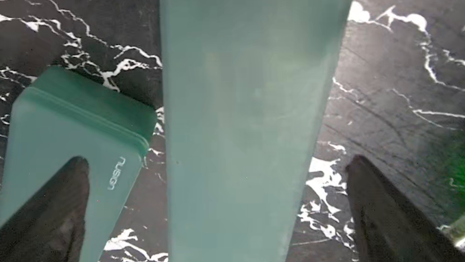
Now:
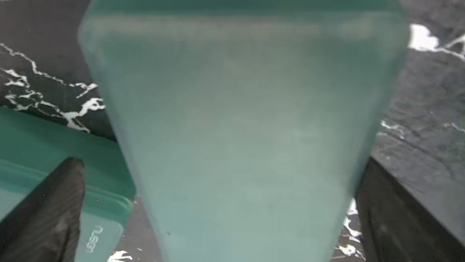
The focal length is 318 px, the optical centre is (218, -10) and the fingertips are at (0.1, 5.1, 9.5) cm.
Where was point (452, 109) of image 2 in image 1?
[390, 74]
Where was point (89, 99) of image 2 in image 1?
[123, 60]
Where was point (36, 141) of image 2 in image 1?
[81, 92]
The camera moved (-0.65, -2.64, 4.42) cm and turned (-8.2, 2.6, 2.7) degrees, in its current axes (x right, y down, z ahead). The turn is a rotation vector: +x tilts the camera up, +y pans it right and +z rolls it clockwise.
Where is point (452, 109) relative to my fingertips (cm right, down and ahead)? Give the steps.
Same point in image 1: (390, 74)
Lens distortion: small
Without the rotation = (390, 74) rotated by (8.2, -2.6, -2.7) degrees = (370, 18)
Shift in y = 18 - 109 = -91 px
Pixels from centre = 18 - (-10) = 28 px
Depth = (focal length × move down - pixels from centre × move ahead) / shift = (318 × (-2.64) - 28 × 4.42) / (-91) = (-839.52 - 123.76) / (-91) = -963.28 / (-91) = 10.6 cm
Right of the camera ≈ 7.8 cm
Down from the camera ≈ 3.7 cm
Offset = (right, down, depth) - fingertips = (7.8, 3.7, 10.6) - (0.1, 5.1, 9.5) = (7.7, -1.4, 1.1) cm
Between the fingers? no
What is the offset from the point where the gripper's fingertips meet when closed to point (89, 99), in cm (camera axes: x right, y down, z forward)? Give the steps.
Same point in image 1: (123, 60)
Lens distortion: small
Without the rotation = (123, 60) rotated by (8.2, -2.6, -2.7) degrees = (112, 19)
Shift in y = 19 - 99 = -80 px
Pixels from centre = 19 - (-10) = 29 px
Depth = (focal length × move down - pixels from centre × move ahead) / shift = (318 × (-2.64) - 29 × 4.42) / (-80) = (-839.52 - 128.18) / (-80) = -967.7 / (-80) = 12.1 cm
Right of the camera ≈ -4.9 cm
Down from the camera ≈ 3.8 cm
Offset = (right, down, depth) - fingertips = (-4.9, 3.8, 12.1) - (0.1, 5.1, 9.5) = (-5.0, -1.3, 2.6) cm
Between the fingers? no
